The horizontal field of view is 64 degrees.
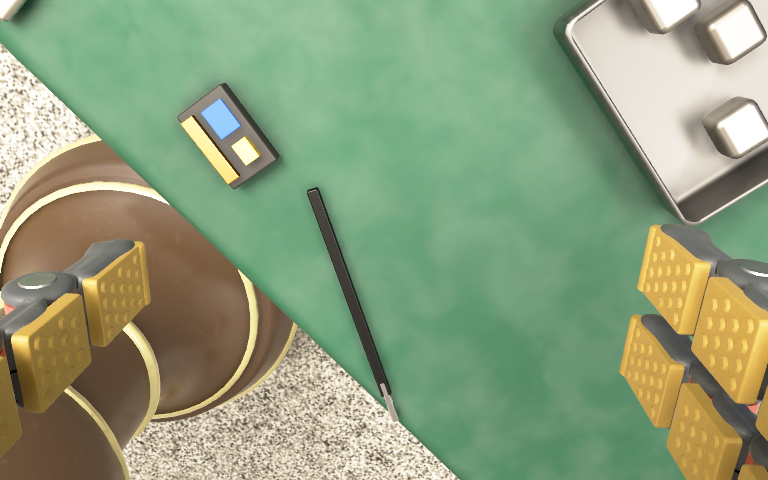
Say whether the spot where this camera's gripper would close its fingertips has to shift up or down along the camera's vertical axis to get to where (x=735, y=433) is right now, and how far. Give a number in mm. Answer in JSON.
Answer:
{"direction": "down", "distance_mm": 26}

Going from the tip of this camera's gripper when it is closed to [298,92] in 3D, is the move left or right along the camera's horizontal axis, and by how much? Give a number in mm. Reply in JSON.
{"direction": "left", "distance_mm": 53}

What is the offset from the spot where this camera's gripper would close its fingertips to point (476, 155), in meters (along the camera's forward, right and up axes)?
(0.211, 0.056, 0.064)

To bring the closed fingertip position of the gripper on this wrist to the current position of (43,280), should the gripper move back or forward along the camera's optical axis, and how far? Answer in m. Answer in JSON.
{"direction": "back", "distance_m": 0.030}

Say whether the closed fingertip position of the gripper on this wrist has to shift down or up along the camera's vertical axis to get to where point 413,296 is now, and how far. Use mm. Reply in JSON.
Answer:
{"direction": "down", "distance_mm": 26}

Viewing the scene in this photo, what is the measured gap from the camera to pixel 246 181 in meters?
0.381

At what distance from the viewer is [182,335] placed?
90.3 cm

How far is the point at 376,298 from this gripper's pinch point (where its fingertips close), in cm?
25.0

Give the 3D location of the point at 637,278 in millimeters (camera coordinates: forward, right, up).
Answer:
(403, 167, -25)

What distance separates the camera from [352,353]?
1.420 feet

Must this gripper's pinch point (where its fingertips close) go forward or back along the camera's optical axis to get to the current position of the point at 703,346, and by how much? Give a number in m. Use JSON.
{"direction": "back", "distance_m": 0.041}

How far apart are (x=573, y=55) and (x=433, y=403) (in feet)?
0.834

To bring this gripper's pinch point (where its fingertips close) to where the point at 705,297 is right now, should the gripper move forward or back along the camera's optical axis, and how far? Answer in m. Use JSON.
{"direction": "back", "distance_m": 0.040}

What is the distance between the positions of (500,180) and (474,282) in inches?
2.81

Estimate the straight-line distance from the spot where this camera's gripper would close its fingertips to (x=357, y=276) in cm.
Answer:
24.4

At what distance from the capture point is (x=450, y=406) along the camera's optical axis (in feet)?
1.459

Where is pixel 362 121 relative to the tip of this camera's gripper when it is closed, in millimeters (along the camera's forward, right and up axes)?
(207, -14, 85)

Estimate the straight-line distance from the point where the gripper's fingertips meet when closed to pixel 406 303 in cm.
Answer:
25.1

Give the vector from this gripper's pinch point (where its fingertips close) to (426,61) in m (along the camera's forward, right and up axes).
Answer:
(0.193, 0.024, 0.117)

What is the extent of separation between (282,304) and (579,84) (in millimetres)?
238
